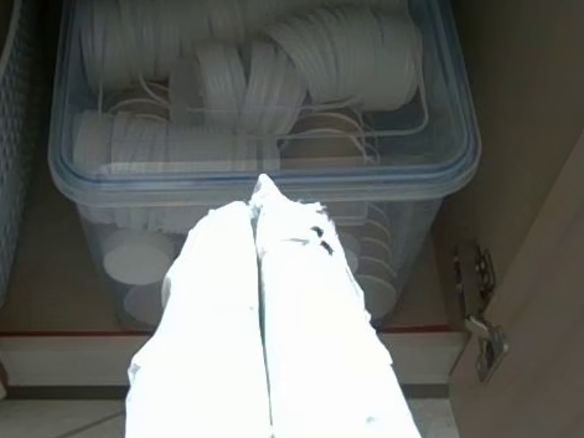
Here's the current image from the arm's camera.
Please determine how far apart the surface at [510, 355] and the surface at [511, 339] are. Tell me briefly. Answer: That's roughly 0.5 inches.
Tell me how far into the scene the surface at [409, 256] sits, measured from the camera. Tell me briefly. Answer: Looks like 25.7 inches.
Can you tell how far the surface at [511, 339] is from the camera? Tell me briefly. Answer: Somewhere near 23.6 inches.
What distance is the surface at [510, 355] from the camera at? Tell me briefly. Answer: It's 23.7 inches away.
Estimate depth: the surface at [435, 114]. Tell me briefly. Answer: Looks like 24.3 inches.
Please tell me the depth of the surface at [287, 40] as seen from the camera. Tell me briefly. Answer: Roughly 25.4 inches.
